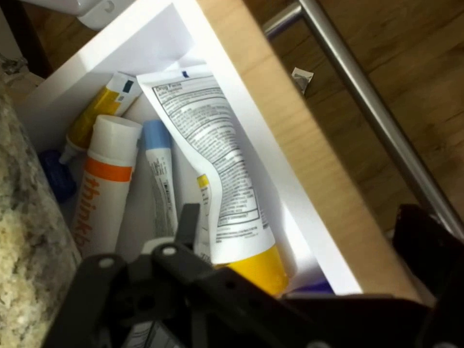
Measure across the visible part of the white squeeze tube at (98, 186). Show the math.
Real size ~ 3.2 cm
Edges: (82, 182), (127, 193)
Size in pixels = sqrt((127 - 82)**2 + (193 - 182)**2) = 46 px
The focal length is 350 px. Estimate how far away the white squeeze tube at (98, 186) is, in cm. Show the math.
Depth = focal length * real size / size in pixels = 350 * 3.2 / 46 = 24.3 cm
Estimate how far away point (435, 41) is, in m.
0.899
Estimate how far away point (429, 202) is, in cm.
14.8
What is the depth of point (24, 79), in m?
1.203
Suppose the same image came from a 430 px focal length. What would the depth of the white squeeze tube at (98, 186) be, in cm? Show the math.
Depth = focal length * real size / size in pixels = 430 * 3.2 / 46 = 29.9 cm
